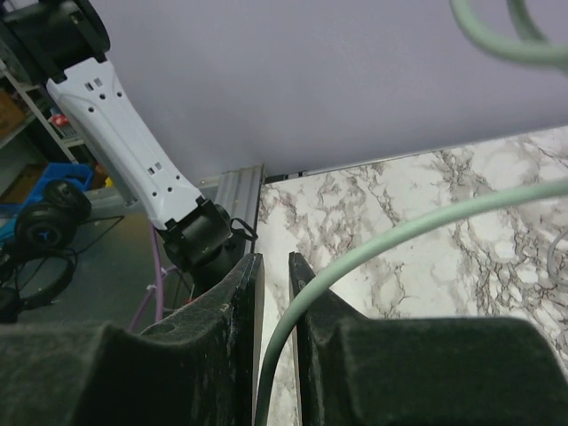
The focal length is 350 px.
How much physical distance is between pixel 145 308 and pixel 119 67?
1.386 feet

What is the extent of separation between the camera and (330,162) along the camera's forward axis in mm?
731

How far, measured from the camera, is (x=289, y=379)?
1.316ft

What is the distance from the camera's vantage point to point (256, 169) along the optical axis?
74.4cm

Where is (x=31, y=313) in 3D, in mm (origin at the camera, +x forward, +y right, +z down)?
(583, -434, 167)

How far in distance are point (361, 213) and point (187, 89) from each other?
38.6 cm

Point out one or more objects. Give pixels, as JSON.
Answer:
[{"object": "mint cable", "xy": [426, 222]}]

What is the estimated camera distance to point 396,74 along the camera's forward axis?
1.981 feet

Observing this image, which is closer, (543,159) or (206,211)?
(206,211)

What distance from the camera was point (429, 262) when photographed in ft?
1.539

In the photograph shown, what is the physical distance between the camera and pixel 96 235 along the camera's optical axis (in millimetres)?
705

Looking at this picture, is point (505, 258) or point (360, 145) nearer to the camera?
point (505, 258)

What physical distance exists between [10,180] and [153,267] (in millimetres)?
2521

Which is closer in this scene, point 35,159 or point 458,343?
point 458,343

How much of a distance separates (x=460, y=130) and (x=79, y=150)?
2408mm

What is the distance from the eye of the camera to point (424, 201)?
556 millimetres

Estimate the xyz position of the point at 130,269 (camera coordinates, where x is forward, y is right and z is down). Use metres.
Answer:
(0.604, -0.274, 0.094)

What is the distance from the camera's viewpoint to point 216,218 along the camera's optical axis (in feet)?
1.457
